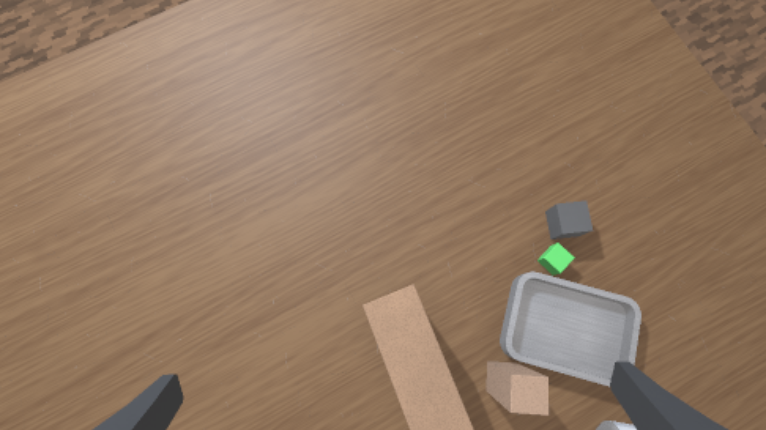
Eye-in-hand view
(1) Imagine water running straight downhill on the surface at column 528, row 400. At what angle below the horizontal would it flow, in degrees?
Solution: 0°
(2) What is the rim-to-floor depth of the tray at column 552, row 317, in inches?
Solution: 0.9 inches
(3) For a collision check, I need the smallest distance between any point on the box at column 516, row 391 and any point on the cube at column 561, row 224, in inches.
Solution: 7.1 inches
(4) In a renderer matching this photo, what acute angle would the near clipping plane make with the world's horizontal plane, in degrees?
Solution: 14°
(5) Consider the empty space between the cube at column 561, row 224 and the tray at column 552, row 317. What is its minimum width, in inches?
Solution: 2.2 inches
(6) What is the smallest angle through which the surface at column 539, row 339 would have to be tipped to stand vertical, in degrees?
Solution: 90°
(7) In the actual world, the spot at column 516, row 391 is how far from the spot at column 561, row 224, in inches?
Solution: 9.1 inches
